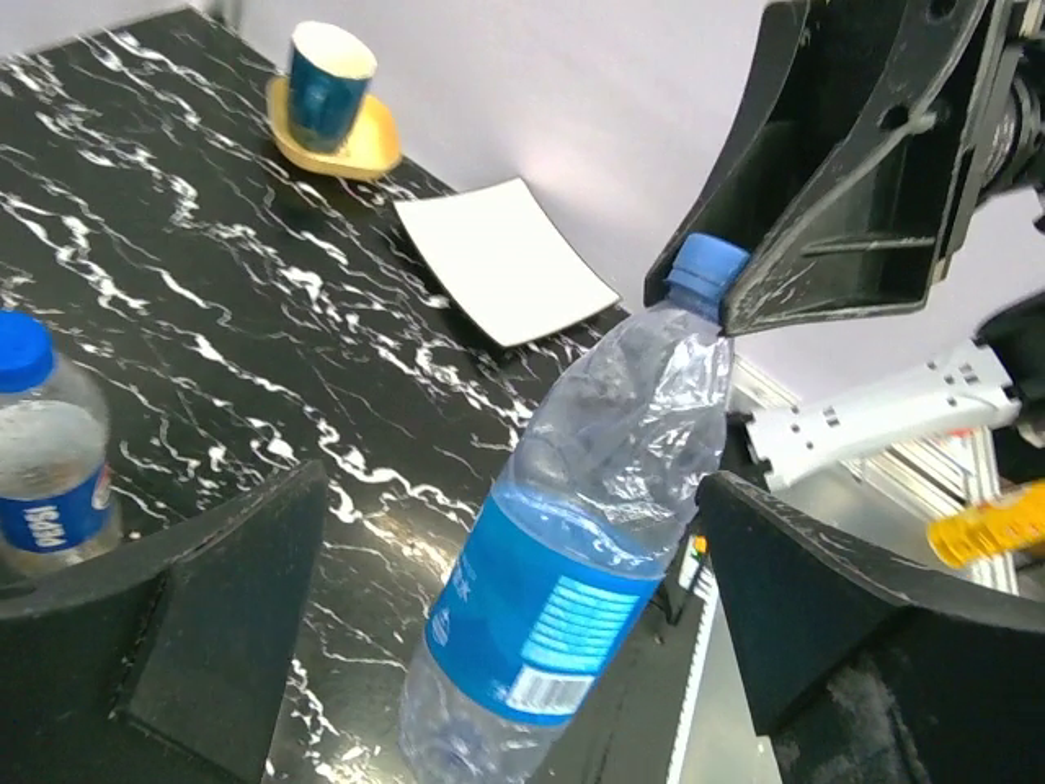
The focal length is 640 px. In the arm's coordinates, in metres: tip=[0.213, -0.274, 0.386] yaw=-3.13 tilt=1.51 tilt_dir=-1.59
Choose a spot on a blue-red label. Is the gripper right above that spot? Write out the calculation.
Blue-red label: pixel (528, 621)
Going straight down, the gripper lands at: (283, 729)
Offset right in the image ≈ 0.036 m
Offset up in the image ≈ -0.009 m, after correcting for the viewing angle (in raw pixels, the point is above the landing spot)
Image right, in the arm's axes = (cos(yaw), sin(yaw)) = (cos(-3.13), sin(-3.13)) = (-1.000, -0.012)
Image up, in the arm's axes = (-sin(yaw), cos(yaw)) = (0.012, -1.000)
Move = offset right × image right + offset up × image up = 0.036 × (-1.000, -0.012) + (-0.009) × (0.012, -1.000) = (-0.036, 0.009) m
Goal = tip + move = (0.213, -0.274) + (-0.036, 0.009) = (0.177, -0.265) m
Distance to move = √((-0.036)² + 0.009²) = 0.037 m
Lined up (within 0.02 m)? 0.037 ≥ 0.02, so no
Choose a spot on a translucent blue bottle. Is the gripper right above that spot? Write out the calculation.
Translucent blue bottle: pixel (572, 546)
Going straight down, the gripper lands at: (283, 729)
Offset right in the image ≈ 0.041 m
Offset up in the image ≈ 0.010 m
Image right, in the arm's axes = (cos(yaw), sin(yaw)) = (cos(-3.13), sin(-3.13)) = (-1.000, -0.012)
Image up, in the arm's axes = (-sin(yaw), cos(yaw)) = (0.012, -1.000)
Move = offset right × image right + offset up × image up = 0.041 × (-1.000, -0.012) + 0.010 × (0.012, -1.000) = (-0.041, -0.010) m
Goal = tip + move = (0.213, -0.274) + (-0.041, -0.010) = (0.172, -0.284) m
Distance to move = √((-0.041)² + (-0.010)²) = 0.042 m
Lined up (within 0.02 m)? 0.042 ≥ 0.02, so no
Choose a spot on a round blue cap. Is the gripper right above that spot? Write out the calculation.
Round blue cap: pixel (26, 355)
Going straight down, the gripper lands at: (283, 729)
Offset right in the image ≈ -0.153 m
Offset up in the image ≈ 0.090 m
Image right, in the arm's axes = (cos(yaw), sin(yaw)) = (cos(-3.13), sin(-3.13)) = (-1.000, -0.012)
Image up, in the arm's axes = (-sin(yaw), cos(yaw)) = (0.012, -1.000)
Move = offset right × image right + offset up × image up = -0.153 × (-1.000, -0.012) + 0.090 × (0.012, -1.000) = (0.154, -0.088) m
Goal = tip + move = (0.213, -0.274) + (0.154, -0.088) = (0.367, -0.362) m
Distance to move = √(0.154² + (-0.088)²) = 0.177 m
Lined up (within 0.02 m)? 0.177 ≥ 0.02, so no
